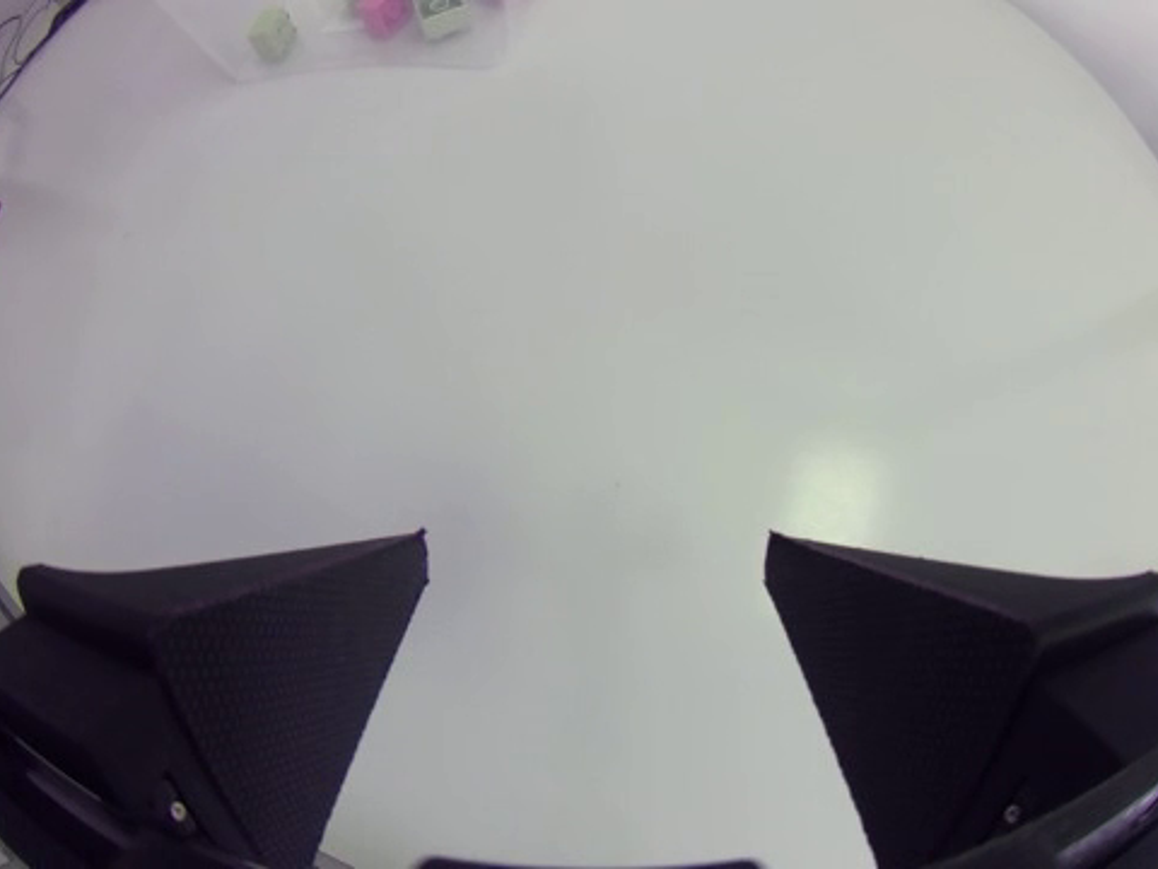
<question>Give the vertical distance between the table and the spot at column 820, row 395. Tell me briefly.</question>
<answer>It's 0 mm up.</answer>
